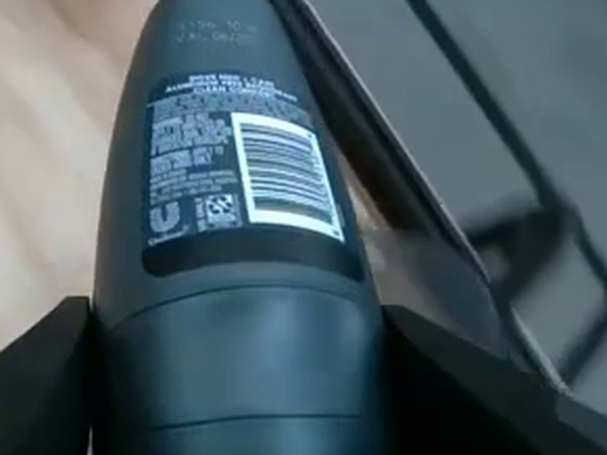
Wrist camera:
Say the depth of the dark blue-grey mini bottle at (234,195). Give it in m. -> roughly 0.095 metres
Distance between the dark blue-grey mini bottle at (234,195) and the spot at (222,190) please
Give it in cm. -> roughly 0.2 centimetres
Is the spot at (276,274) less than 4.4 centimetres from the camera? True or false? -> false
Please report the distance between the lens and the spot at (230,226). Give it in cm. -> roughly 9.2 centimetres
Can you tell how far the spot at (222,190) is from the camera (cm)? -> roughly 9.5 centimetres
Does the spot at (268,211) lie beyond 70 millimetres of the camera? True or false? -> true
